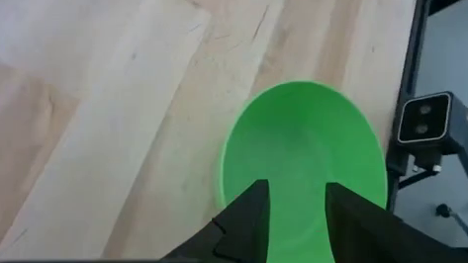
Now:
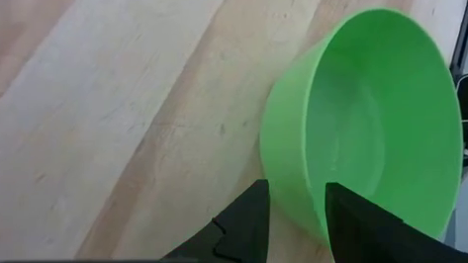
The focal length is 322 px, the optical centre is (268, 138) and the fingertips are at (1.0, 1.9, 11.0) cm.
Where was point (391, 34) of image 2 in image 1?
[305, 94]
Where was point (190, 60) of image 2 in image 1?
[154, 140]
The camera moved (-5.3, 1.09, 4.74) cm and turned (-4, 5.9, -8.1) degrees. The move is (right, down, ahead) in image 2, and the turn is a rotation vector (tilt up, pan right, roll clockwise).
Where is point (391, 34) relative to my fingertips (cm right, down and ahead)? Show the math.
In image 1: (305, 94)
Lens distortion: small
Corrected for the turn = (305, 94) rotated by (4, -5.9, 8.1) degrees = (279, 75)
Shift in x = 279 - 391 = -112 px
Pixels from centre = 279 - 268 = 11 px
Depth = (focal length * move right - pixels from centre * move ahead) / shift = (322 * (-5.3) - 11 * 4.74) / (-112) = (-1706.6 - 52.14) / (-112) = -1758.74 / (-112) = 15.7 cm
Right of the camera = (x - centre x) * depth / focal length = (391 - 268) * 15.7 / 322 = 6.0 cm
Down from the camera = (y - centre y) * depth / focal length = (34 - 138) * 15.7 / 322 = -5.1 cm
From the fingertips = (right, down, depth) - fingertips = (6.0, -5.1, 15.7) - (1.0, 1.9, 11.0) = (5.0, -7.0, 4.7) cm
Between the fingers? no
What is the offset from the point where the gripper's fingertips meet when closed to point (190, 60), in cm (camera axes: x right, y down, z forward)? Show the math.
In image 1: (154, 140)
Lens distortion: small
Corrected for the turn = (154, 140) rotated by (4, -5.9, 8.1) degrees = (117, 98)
Shift in x = 117 - 190 = -73 px
Pixels from centre = 117 - 268 = -151 px
Depth = (focal length * move right - pixels from centre * move ahead) / shift = (322 * (-5.3) - (-151) * 4.74) / (-73) = (-1706.6 - (-715.74)) / (-73) = -990.86 / (-73) = 13.6 cm
Right of the camera = (x - centre x) * depth / focal length = (190 - 268) * 13.6 / 322 = -3.3 cm
Down from the camera = (y - centre y) * depth / focal length = (60 - 138) * 13.6 / 322 = -3.3 cm
From the fingertips = (right, down, depth) - fingertips = (-3.3, -3.3, 13.6) - (1.0, 1.9, 11.0) = (-4.3, -5.2, 2.6) cm
Between the fingers? no
